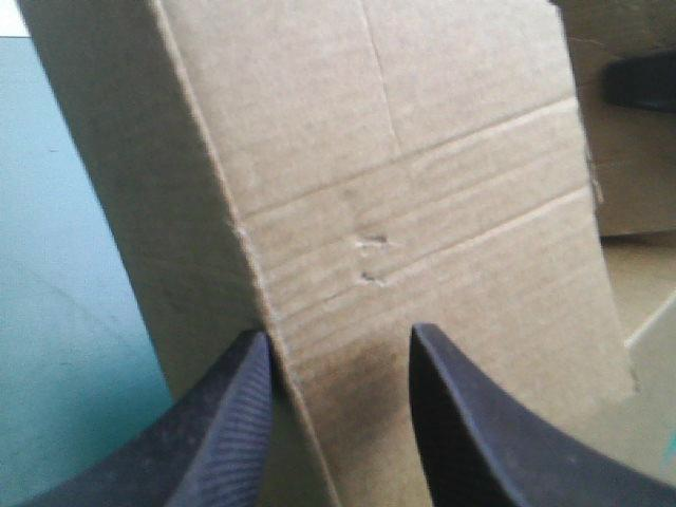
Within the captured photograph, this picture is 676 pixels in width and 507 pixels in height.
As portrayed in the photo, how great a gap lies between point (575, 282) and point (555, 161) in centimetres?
3.7

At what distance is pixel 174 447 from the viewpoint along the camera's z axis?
7.3cm

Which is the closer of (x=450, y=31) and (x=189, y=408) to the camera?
(x=189, y=408)

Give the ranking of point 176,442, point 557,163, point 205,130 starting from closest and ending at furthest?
point 176,442, point 205,130, point 557,163

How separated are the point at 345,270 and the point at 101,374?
0.283 meters

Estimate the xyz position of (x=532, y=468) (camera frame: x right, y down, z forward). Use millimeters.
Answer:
(24, 30, 65)

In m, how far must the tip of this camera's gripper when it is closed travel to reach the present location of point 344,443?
0.020

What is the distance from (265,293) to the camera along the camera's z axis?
115 millimetres

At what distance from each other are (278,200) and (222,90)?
26mm

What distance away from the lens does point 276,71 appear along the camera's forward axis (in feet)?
0.381

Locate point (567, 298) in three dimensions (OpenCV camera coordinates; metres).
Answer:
(0.070, 0.021, 0.157)

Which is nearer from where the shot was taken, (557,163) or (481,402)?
(481,402)

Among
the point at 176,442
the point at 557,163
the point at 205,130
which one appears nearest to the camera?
the point at 176,442

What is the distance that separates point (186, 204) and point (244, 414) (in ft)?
0.177

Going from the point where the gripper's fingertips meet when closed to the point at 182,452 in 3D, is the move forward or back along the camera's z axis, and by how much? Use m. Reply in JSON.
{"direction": "back", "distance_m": 0.049}

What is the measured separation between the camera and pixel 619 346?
6.61 inches

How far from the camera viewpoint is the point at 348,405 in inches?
4.89

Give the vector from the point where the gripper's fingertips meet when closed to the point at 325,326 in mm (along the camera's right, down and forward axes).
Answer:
(-3, -8, 1)

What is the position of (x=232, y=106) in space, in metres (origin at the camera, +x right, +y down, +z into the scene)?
(-0.022, -0.026, 0.112)

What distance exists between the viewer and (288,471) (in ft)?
0.445

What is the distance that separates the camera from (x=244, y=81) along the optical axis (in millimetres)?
113

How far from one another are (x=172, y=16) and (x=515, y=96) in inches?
3.65

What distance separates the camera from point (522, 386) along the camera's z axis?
14.8cm

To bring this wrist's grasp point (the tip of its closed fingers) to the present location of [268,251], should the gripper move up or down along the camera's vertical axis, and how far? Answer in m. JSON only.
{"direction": "up", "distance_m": 0.026}

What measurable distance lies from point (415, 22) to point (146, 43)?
0.213ft

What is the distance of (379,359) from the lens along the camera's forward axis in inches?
5.03

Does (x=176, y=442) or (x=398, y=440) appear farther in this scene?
(x=398, y=440)
